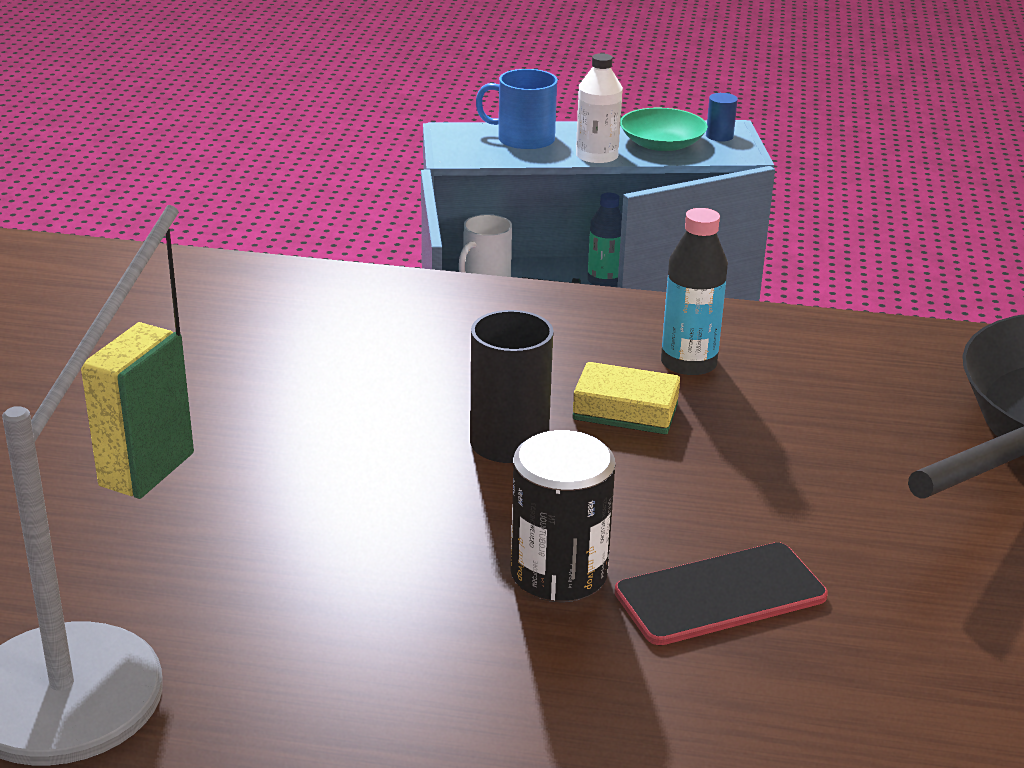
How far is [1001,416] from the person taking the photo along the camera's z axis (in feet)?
4.37

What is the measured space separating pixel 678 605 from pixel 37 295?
0.76 metres

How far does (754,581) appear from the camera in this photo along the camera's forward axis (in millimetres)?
1182

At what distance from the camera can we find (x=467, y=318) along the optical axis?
1533 millimetres

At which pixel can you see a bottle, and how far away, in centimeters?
[695,297], 140.9 centimeters

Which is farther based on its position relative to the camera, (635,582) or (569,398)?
(569,398)

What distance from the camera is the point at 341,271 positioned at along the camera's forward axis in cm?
161.1

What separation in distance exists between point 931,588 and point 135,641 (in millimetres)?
591

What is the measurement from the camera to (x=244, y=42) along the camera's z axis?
193.40 inches

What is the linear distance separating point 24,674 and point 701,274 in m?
0.67

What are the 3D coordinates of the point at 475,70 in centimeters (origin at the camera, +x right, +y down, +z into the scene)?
(-11.0, -94.9, 474.9)

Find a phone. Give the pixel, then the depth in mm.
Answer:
(719,593), 1169 mm

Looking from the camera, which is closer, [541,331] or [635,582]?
[635,582]

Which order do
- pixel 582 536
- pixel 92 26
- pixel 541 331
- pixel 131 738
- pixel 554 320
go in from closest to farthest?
pixel 131 738 < pixel 582 536 < pixel 541 331 < pixel 554 320 < pixel 92 26

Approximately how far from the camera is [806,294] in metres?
3.58

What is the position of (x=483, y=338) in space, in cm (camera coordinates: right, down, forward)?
(-2.4, -3.8, 132.1)

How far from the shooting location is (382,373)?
144.2cm

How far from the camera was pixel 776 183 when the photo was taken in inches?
161.14

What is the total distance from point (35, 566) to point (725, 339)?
737 mm
